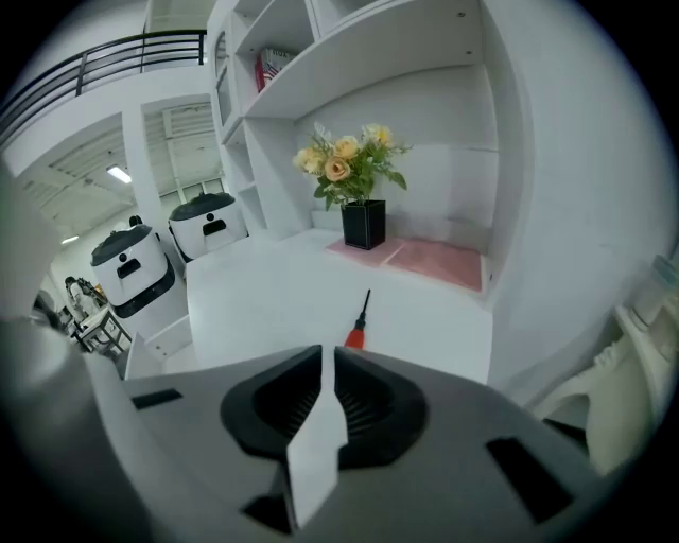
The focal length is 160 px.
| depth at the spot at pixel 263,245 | 25.7 inches |
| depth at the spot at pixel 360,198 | 13.9 inches |
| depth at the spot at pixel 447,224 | 15.6 inches |
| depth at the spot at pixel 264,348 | 8.7 inches |
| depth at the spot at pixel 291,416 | 2.8 inches |
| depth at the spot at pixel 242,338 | 9.4 inches |
